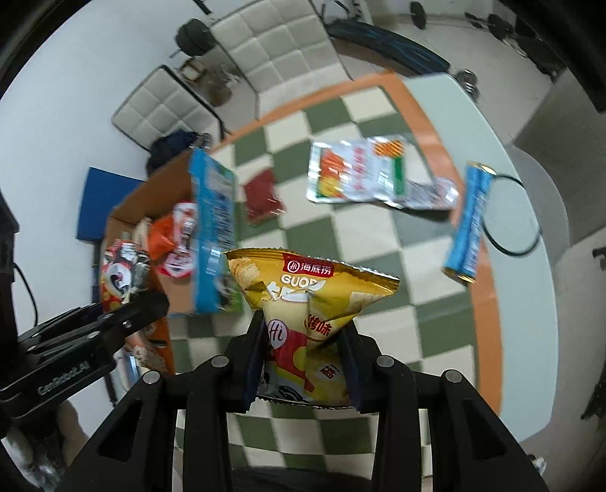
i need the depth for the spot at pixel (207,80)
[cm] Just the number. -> 132
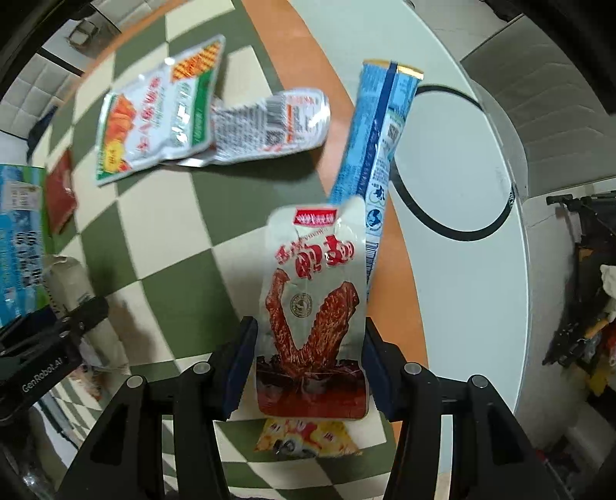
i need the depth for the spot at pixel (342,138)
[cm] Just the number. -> 14
